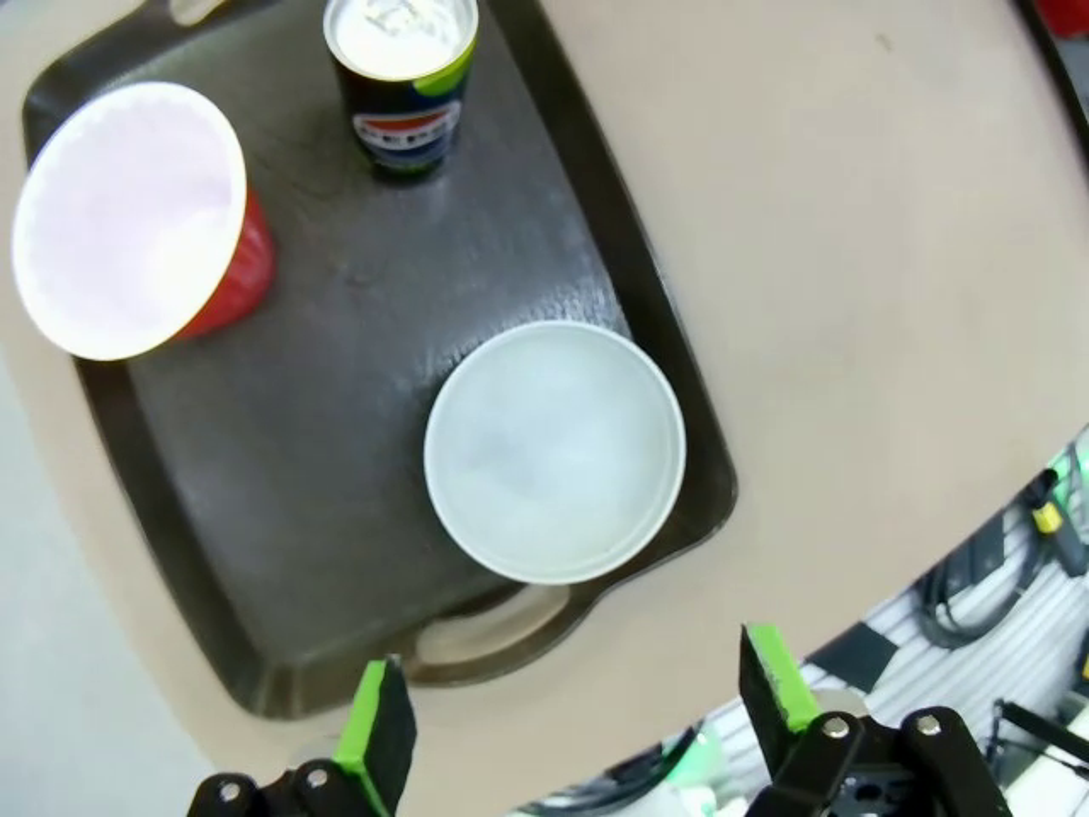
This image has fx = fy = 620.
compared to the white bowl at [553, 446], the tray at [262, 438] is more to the left in this shot.
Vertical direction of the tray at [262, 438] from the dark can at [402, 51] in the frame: down
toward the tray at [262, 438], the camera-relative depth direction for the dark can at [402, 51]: farther
